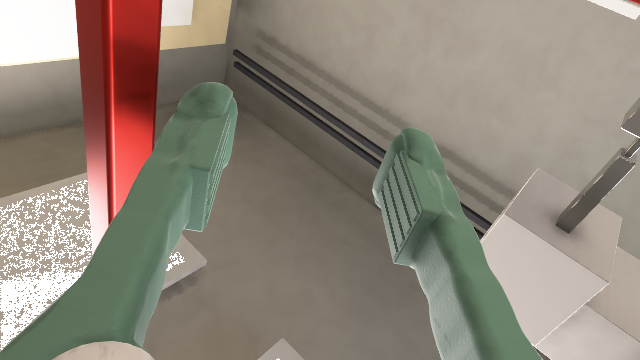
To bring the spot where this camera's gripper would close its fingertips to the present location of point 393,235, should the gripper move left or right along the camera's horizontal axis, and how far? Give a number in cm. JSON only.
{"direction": "right", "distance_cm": 2.5}

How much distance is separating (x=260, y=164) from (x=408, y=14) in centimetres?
262.9

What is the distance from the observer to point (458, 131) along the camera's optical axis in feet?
14.471

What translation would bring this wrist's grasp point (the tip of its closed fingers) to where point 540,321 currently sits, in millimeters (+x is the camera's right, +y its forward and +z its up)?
(306, 414, -205)

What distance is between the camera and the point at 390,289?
14.518 ft

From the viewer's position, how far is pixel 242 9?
19.051ft

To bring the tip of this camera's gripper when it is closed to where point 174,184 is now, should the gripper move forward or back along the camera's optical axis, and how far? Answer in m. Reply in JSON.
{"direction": "back", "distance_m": 0.046}

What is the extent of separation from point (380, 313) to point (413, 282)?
684 mm

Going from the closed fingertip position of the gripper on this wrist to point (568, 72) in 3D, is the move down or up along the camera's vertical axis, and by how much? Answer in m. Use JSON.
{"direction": "up", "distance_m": 0.956}

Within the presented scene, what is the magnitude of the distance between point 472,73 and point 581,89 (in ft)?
3.219

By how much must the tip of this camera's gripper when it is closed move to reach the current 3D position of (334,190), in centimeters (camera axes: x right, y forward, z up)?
(20.3, 537.2, -15.5)

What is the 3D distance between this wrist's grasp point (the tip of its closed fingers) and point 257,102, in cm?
630.7

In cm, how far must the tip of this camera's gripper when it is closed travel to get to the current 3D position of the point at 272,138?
598.7

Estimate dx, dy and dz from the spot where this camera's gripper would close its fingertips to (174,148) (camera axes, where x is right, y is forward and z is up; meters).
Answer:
(-0.033, -0.035, -0.003)

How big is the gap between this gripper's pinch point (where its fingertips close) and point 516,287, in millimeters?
527

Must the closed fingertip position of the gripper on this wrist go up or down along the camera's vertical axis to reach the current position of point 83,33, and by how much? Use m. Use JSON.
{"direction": "up", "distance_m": 0.027}

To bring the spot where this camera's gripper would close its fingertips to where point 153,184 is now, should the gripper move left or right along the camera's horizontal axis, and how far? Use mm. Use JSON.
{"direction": "left", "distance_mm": 33}

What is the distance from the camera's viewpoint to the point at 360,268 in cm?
453.5

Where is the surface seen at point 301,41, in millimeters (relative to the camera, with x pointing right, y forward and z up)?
(-246, 5338, 1845)

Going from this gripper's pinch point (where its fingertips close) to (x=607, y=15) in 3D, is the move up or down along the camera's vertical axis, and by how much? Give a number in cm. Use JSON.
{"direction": "up", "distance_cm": 134.7}
